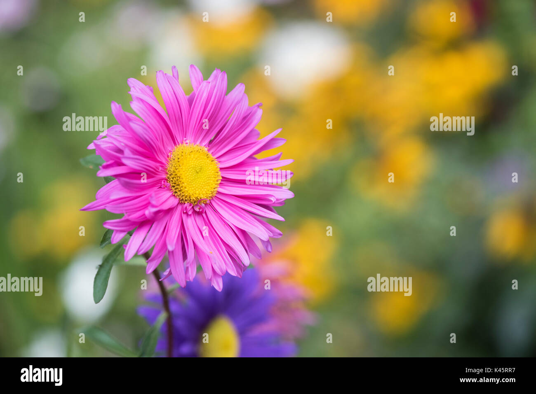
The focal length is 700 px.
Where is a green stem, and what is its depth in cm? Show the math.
Location: (165, 307)
Opposite edges: (147, 251), (172, 355)
Apparent span = √((172 − 147)² + (355 − 251)²) = 107 px
Real span ≈ 3.6 cm
Distance = focal length × real span / apparent span = 700 × 3.6 / 107 = 23.6 cm
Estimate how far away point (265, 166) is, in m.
0.241
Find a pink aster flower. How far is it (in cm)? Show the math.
Location: (189, 177)
Opposite edges: (159, 71), (220, 290)
Apparent span = √((220 − 159)² + (290 − 71)²) = 227 px
Real span ≈ 7.7 cm
Distance = focal length × real span / apparent span = 700 × 7.7 / 227 = 23.7 cm
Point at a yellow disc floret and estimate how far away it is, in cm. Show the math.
Location: (193, 173)
Opposite edges: (182, 144), (203, 199)
Apparent span = √((203 − 182)² + (199 − 144)²) = 59 px
Real span ≈ 2.1 cm
Distance = focal length × real span / apparent span = 700 × 2.1 / 59 = 24.9 cm
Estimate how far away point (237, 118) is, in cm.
24.1
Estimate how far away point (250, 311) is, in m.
0.311
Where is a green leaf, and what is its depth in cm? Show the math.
Location: (105, 271)
Opposite edges: (93, 300), (125, 237)
Apparent span = √((125 − 93)² + (300 − 237)²) = 71 px
Real span ≈ 2.3 cm
Distance = focal length × real span / apparent span = 700 × 2.3 / 71 = 22.7 cm
